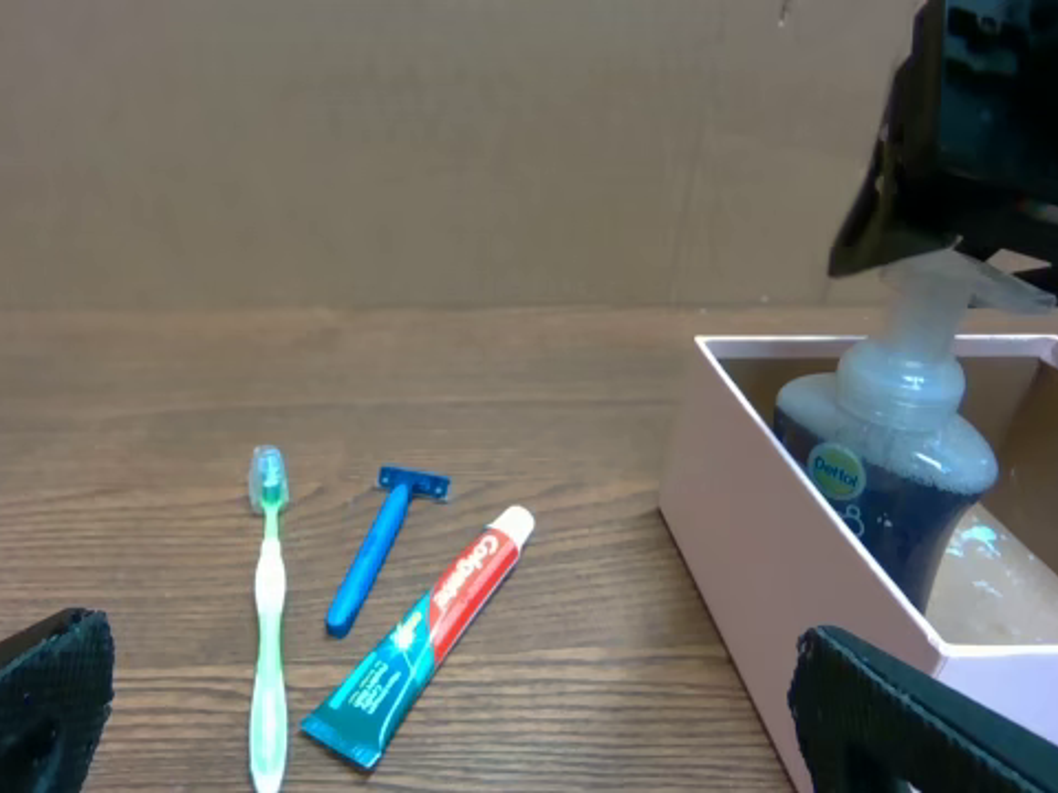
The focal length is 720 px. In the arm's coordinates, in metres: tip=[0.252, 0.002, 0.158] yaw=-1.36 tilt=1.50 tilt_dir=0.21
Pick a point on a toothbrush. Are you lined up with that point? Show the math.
Toothbrush: at (267, 485)
Spot straight below the gripper: below the image
Error right in the image ~ -0.089 m
Error up in the image ~ 0.233 m
Image right, in the arm's axes = (cos(yaw), sin(yaw)) = (cos(-1.36), sin(-1.36)) = (0.209, -0.978)
Image up, in the arm's axes = (-sin(yaw), cos(yaw)) = (0.978, 0.209)
Move = error right * image right + error up * image up = -0.089 * (0.209, -0.978) + 0.233 * (0.978, 0.209) = (0.209, 0.136) m
Goal = tip + move = (0.252, 0.002) + (0.209, 0.136) = (0.461, 0.138) m
Distance to move = sqrt(0.209**2 + 0.136**2) = 0.249 m
Lined up (within 0.02 m)? 0.249 >= 0.02, so no
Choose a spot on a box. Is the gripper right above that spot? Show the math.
Box: at (787, 573)
Spot straight below the gripper: below the image
Error right in the image ~ 0.123 m
Error up in the image ~ 0.123 m
Image right, in the arm's axes = (cos(yaw), sin(yaw)) = (cos(-1.36), sin(-1.36)) = (0.209, -0.978)
Image up, in the arm's axes = (-sin(yaw), cos(yaw)) = (0.978, 0.209)
Move = error right * image right + error up * image up = 0.123 * (0.209, -0.978) + 0.123 * (0.978, 0.209) = (0.146, -0.095) m
Goal = tip + move = (0.252, 0.002) + (0.146, -0.095) = (0.398, -0.093) m
Distance to move = sqrt(0.146**2 + (-0.095)**2) = 0.174 m
Lined up (within 0.02 m)? 0.174 >= 0.02, so no
